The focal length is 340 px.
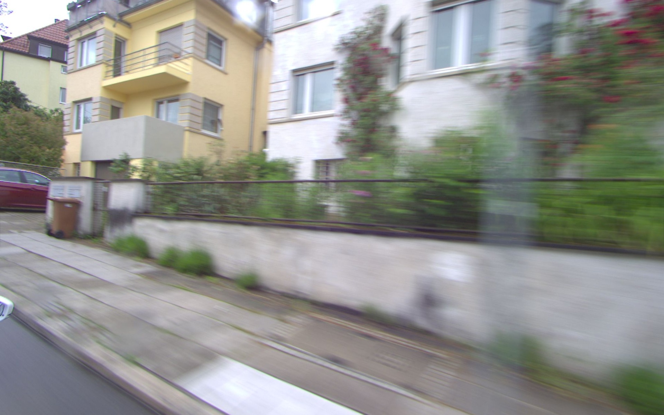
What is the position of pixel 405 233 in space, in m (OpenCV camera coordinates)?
(0.86, 0.19, 4.08)

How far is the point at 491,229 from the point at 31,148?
17.6 m

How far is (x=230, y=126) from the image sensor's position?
16332 mm

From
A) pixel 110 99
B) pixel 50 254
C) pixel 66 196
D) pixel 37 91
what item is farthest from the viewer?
pixel 37 91

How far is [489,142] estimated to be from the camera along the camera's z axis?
3.80 meters

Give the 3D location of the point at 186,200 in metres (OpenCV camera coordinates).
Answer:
(-2.83, -0.29, 6.56)

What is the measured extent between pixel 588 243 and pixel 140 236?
23.9 ft

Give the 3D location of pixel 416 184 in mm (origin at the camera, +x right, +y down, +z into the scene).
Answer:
(1058, -395, 4343)

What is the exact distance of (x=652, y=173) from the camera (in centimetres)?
356

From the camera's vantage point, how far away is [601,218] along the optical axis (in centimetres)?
335

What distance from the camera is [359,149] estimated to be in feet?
29.1

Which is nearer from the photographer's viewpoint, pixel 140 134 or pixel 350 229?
pixel 350 229

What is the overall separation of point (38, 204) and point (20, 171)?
1296 millimetres

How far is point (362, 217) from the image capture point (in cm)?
472

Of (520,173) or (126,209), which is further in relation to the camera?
(126,209)

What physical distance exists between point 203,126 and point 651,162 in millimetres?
15529

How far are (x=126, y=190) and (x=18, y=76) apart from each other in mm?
41306

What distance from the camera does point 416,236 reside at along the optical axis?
13.2 feet

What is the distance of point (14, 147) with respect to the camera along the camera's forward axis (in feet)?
45.5

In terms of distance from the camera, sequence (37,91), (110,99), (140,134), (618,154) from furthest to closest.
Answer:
(37,91), (110,99), (140,134), (618,154)

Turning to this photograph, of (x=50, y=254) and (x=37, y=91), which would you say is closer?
(x=50, y=254)

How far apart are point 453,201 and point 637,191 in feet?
5.81

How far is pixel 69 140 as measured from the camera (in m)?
17.0
